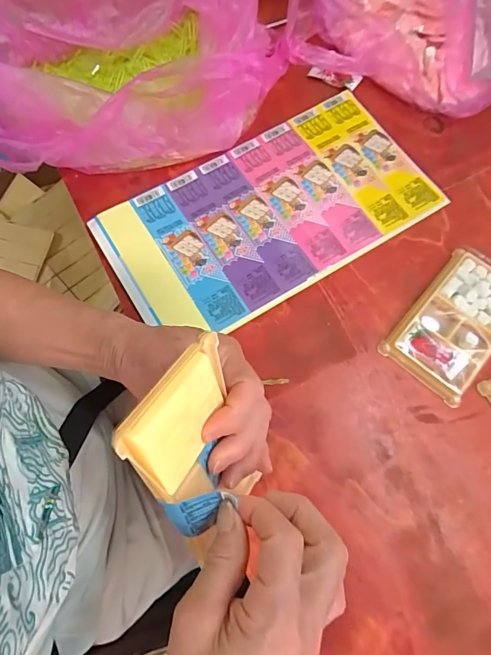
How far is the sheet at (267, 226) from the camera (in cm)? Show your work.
Edge pixels: (129, 296), (398, 144)
Physical size ≈ 32.2 cm
Size in pixels = sqrt((398 - 129)^2 + (296 - 144)^2) = 309 px
Focal length ≈ 410 px
Distance = focal length * physical size / size in pixels = 410 * 32.2 / 309 = 42.7 cm
